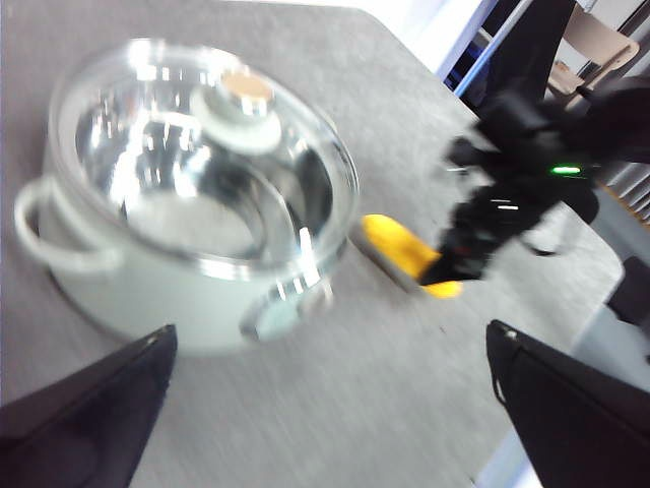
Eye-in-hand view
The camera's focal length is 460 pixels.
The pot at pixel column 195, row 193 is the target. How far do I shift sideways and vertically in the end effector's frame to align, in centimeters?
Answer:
Aligning the claw with the pot at pixel column 195, row 193 in the tool frame takes 14.6 centimeters to the left and 5.0 centimeters down.
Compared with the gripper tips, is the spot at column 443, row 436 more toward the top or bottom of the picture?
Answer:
The spot at column 443, row 436 is closer to the bottom edge than the gripper tips.
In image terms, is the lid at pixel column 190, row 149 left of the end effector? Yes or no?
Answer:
Yes
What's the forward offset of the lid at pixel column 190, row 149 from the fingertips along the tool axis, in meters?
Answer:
In the pointing direction, the distance still to close between the jaws and the lid at pixel column 190, row 149 is 0.348 meters.
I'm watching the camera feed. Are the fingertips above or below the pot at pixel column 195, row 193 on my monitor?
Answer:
In the image, the fingertips are below the pot at pixel column 195, row 193.
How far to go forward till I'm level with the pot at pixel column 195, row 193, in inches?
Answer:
The forward offset of the pot at pixel column 195, row 193 from the gripper's fingertips along the tool axis is 14.4 inches.
